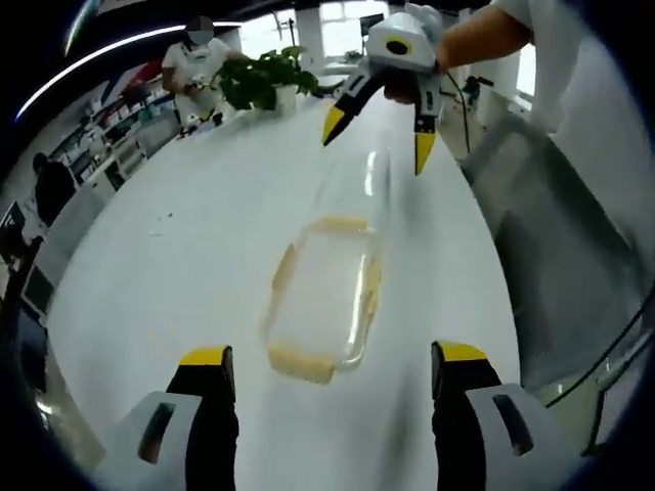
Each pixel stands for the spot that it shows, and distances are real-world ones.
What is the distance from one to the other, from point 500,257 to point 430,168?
22.3 cm

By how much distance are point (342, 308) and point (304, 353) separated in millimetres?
62

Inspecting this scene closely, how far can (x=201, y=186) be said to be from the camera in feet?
1.343

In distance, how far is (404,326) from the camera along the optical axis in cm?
20.4

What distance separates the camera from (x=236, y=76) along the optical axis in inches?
19.44

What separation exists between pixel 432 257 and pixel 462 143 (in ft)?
8.721

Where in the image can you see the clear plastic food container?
(325, 297)

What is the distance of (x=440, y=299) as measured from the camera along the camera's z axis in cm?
21.9

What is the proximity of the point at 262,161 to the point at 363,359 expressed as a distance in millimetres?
436

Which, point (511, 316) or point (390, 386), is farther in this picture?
point (511, 316)

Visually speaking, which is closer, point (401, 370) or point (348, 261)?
point (401, 370)

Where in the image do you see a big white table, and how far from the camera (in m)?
(184, 256), 0.283 m

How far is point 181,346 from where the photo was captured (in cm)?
19.5

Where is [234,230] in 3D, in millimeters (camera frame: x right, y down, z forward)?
(-150, -24, 308)

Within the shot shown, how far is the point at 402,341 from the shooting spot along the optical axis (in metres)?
0.195

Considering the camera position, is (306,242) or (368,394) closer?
(368,394)

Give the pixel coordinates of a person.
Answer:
(194, 63)

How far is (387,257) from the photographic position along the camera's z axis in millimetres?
260

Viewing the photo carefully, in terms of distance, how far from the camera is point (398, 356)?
18.5cm

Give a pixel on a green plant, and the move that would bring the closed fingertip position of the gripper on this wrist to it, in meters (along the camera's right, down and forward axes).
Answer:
(256,77), offset (-0.245, -0.598, 0.385)

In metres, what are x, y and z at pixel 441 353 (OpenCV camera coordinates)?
(0.056, 0.055, 0.093)
